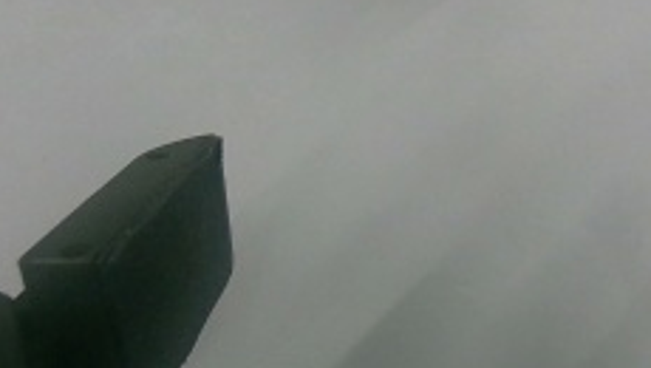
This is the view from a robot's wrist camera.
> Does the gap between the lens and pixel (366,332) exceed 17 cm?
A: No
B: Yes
A
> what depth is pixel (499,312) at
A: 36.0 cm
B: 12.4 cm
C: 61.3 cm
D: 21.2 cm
B
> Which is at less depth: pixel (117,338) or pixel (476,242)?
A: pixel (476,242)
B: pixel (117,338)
B
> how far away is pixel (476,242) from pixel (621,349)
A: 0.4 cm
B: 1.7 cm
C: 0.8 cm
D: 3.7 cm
D
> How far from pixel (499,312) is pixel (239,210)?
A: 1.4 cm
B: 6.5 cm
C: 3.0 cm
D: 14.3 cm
B
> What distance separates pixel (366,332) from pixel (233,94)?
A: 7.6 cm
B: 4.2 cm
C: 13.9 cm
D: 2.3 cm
A
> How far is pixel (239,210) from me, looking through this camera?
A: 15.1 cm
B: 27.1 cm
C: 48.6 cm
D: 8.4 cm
A
